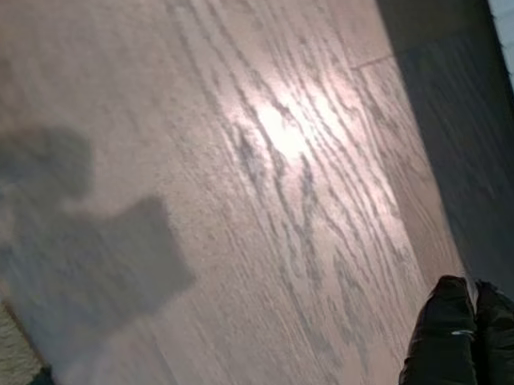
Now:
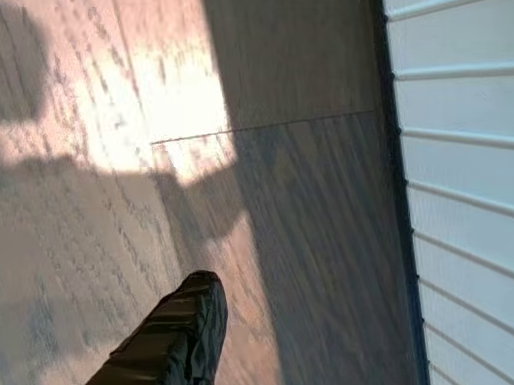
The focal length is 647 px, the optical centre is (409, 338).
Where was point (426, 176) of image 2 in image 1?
[511, 35]
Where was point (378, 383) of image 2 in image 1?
[504, 207]
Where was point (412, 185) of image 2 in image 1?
[505, 45]
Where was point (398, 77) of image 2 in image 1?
out of view
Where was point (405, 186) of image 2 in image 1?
[501, 48]
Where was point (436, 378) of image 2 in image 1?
out of view
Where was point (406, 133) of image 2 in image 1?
[497, 17]
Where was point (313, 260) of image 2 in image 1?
[452, 128]
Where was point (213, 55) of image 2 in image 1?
[379, 12]
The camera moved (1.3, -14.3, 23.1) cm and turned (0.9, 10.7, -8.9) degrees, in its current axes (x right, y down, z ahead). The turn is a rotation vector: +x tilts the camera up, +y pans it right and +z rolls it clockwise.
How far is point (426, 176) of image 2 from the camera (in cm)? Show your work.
In image 1: (511, 35)
Lens distortion: small
Corrected for the turn = (511, 35) rotated by (-0.9, -10.7, 8.9) degrees = (433, 62)
Shift in y = 62 - 176 = -114 px
Pixels from centre = 62 - 338 = -276 px
Depth = (focal length * move down - pixels from centre * move ahead) / shift = (647 * (-14.3) - (-276) * 23.1) / (-114) = (-9252.1 - (-6375.6)) / (-114) = -2876.5 / (-114) = 25.2 cm
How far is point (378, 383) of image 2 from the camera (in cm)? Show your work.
In image 1: (504, 207)
Lens distortion: small
Corrected for the turn = (504, 207) rotated by (-0.9, -10.7, 8.9) degrees = (401, 226)
Shift in y = 226 - 383 = -157 px
Pixels from centre = 226 - 338 = -112 px
Depth = (focal length * move down - pixels from centre * move ahead) / shift = (647 * (-14.3) - (-112) * 23.1) / (-157) = (-9252.1 - (-2587.2)) / (-157) = -6664.9 / (-157) = 42.5 cm
